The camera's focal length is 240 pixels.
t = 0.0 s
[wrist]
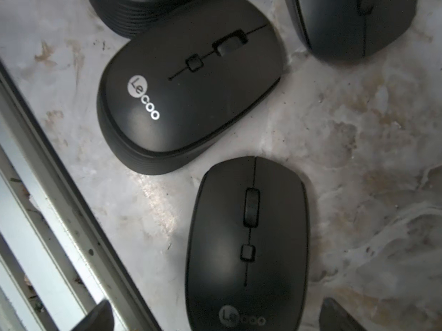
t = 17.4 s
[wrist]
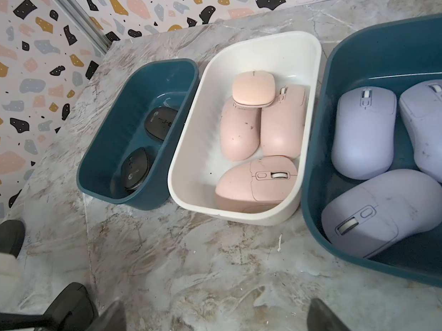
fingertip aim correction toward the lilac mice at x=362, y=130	right: 14.9 cm, then up: 1.7 cm
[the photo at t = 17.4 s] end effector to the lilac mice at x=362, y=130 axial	18.2 cm
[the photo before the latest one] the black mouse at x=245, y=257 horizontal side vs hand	right
